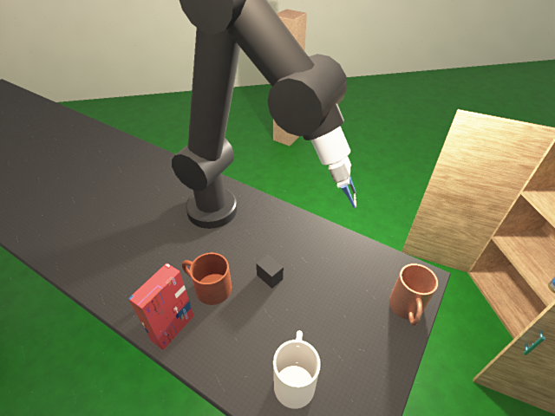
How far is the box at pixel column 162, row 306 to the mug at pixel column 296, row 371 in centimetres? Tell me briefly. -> approx 28.4 cm
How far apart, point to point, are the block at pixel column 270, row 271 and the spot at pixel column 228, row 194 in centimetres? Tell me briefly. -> About 29.6 cm.
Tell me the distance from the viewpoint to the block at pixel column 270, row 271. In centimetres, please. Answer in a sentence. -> The depth is 80.3 cm.
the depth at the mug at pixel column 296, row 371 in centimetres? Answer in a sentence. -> I'd estimate 69.1 cm.
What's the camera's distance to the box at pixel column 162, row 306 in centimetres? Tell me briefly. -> Estimated at 65.8 cm.
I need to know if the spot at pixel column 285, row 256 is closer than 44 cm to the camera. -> No.
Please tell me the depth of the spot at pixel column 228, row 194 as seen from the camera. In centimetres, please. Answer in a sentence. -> The depth is 100.4 cm.
